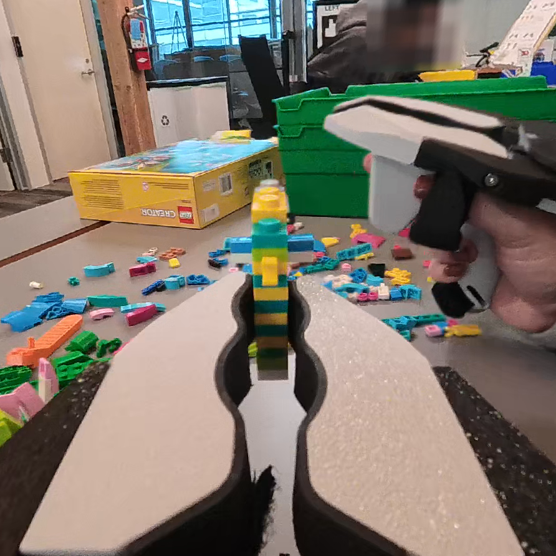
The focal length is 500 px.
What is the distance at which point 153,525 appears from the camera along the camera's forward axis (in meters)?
0.063

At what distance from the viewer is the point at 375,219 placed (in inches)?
11.18

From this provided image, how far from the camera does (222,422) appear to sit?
8.0 cm

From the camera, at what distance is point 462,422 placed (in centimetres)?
8.2

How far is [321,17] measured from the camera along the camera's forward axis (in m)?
2.707

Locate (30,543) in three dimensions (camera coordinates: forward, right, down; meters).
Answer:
(0.061, -0.032, 0.034)

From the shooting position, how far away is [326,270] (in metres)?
0.444

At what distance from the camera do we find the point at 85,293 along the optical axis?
42.9 cm

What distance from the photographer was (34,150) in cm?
449.1

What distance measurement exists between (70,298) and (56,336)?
8.4 centimetres

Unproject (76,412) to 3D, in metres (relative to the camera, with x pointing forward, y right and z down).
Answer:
(0.081, -0.034, 0.023)

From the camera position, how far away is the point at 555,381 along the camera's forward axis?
0.904 ft

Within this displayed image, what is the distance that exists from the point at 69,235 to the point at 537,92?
0.509 metres

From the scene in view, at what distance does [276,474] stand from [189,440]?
158 millimetres

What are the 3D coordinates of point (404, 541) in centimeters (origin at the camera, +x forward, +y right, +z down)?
(6.3, 1.6, 3.4)
